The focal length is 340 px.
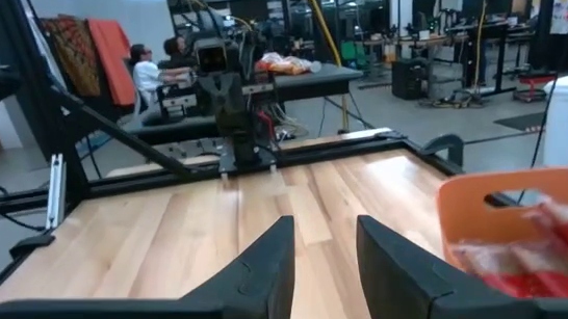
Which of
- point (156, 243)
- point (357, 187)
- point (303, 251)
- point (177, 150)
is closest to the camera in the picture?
point (303, 251)

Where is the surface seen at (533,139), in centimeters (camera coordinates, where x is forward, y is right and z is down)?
(277.9, 212.6, -16.9)

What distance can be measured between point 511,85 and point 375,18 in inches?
85.57

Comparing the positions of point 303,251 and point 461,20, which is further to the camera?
point 461,20

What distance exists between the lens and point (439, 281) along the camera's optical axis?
0.063m

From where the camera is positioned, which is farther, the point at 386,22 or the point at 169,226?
the point at 386,22

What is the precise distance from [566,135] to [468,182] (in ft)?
8.122

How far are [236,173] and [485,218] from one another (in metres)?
0.509

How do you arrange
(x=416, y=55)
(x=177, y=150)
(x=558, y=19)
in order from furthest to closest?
1. (x=416, y=55)
2. (x=558, y=19)
3. (x=177, y=150)

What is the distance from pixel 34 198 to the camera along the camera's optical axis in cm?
71.9

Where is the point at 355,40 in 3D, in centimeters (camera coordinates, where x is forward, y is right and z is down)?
(536.5, 113.5, -189.6)

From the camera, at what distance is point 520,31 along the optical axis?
3908 millimetres

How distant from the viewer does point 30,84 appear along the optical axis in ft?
2.088

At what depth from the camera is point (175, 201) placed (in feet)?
2.199

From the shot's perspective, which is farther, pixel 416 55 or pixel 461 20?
pixel 416 55

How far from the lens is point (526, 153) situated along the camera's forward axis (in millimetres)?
2549

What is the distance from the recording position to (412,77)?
4.568 m

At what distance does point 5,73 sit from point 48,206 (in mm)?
256

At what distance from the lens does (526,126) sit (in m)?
3.083

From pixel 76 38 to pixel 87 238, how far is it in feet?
13.099

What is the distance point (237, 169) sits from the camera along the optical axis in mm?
737

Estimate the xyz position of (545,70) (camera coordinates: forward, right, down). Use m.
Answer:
(3.968, 3.175, -1.086)

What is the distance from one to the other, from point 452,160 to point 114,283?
2.127 ft
